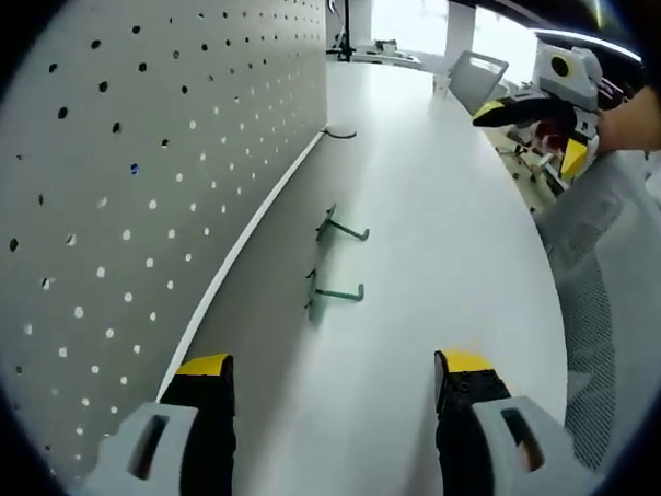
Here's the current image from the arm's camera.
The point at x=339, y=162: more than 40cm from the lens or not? no
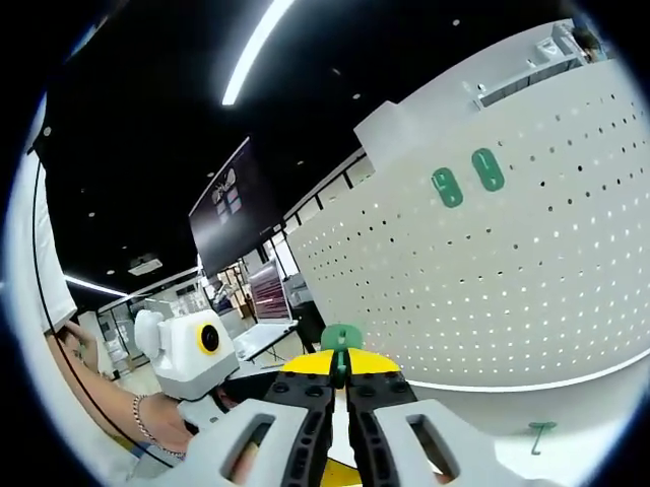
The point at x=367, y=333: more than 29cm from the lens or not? yes
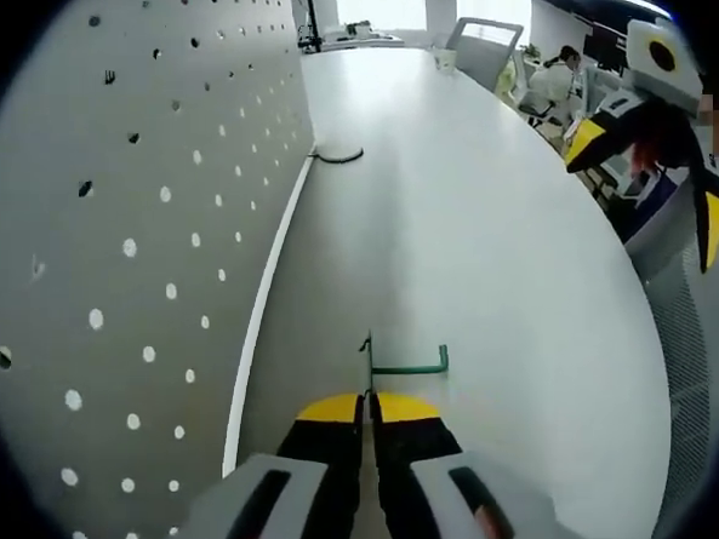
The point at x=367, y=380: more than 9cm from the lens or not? yes
